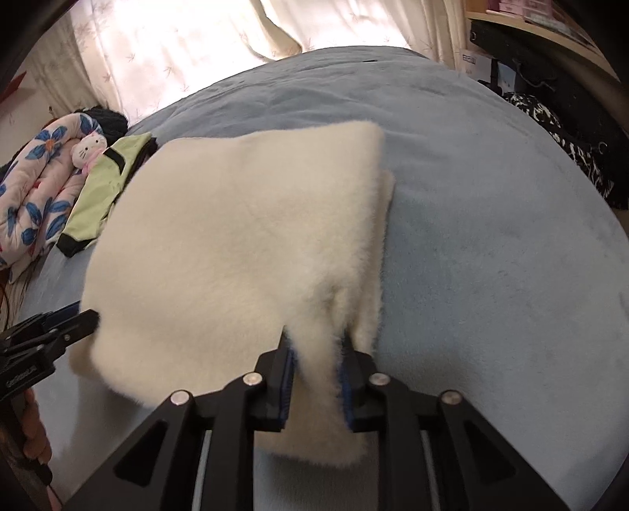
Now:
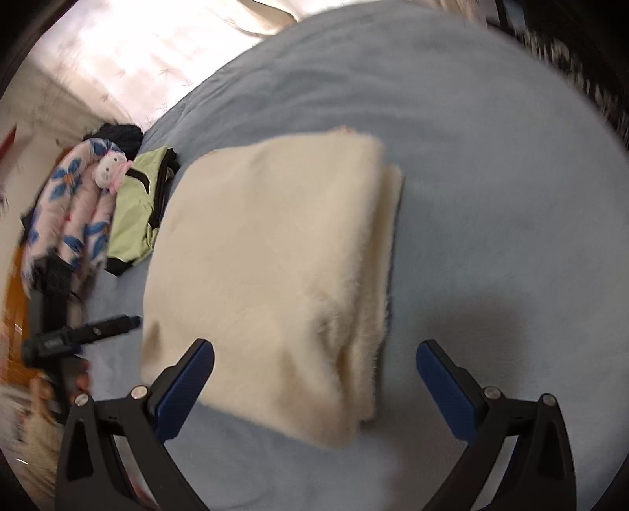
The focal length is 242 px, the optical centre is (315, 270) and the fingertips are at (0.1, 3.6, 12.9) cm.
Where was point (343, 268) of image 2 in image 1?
[355, 233]
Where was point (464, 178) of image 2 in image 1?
[453, 190]
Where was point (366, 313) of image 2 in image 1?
[369, 291]
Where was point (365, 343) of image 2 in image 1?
[368, 326]
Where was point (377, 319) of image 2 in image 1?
[374, 306]
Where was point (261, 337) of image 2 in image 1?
[235, 314]
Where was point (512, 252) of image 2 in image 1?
[501, 253]
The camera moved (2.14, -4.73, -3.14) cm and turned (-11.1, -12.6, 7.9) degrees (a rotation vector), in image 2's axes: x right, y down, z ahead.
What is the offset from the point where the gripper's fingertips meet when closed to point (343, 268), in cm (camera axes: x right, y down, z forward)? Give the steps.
Match in image 1: (355, 233)
Lens distortion: small
Without the rotation = (355, 233) rotated by (11.1, 12.6, -7.9) degrees = (407, 169)
Parallax in y = 169 - 268 = -99 px
Pixels from centre = 169 - 270 = -101 px
Depth = (focal length * move down - pixels from centre * move ahead) / parallax = (242 * (-4.73) - (-101) * (-3.14)) / (-99) = (-1144.66 - 317.14) / (-99) = -1461.8 / (-99) = 14.8 cm
Right of the camera = (x - centre x) * depth / focal length = (343 - 315) * 14.8 / 242 = 1.7 cm
Down from the camera = (y - centre y) * depth / focal length = (268 - 270) * 14.8 / 242 = -0.1 cm
Offset = (right, down, depth) - fingertips = (1.7, -0.1, 14.8) - (0.1, 3.6, 12.9) = (1.6, -3.7, 1.9) cm
Would the fingertips close on that exact spot? no
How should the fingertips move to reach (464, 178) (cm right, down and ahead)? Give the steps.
Match in image 1: (453, 190)
Lens distortion: noticeable, but triangulation still works here
Without the rotation = (453, 190) rotated by (11.1, 12.6, -7.9) degrees = (536, 84)
Parallax in y = 84 - 178 = -94 px
Pixels from centre = 84 - 270 = -186 px
Depth = (focal length * move down - pixels from centre * move ahead) / parallax = (242 * (-4.73) - (-186) * (-3.14)) / (-94) = (-1144.66 - 584.04) / (-94) = -1728.7 / (-94) = 18.4 cm
Right of the camera: about 14.2 cm
Down from the camera: about -8.7 cm
Offset = (right, down, depth) - fingertips = (14.2, -8.7, 18.4) - (0.1, 3.6, 12.9) = (14.1, -12.3, 5.5) cm
Would the fingertips close on that exact spot? no
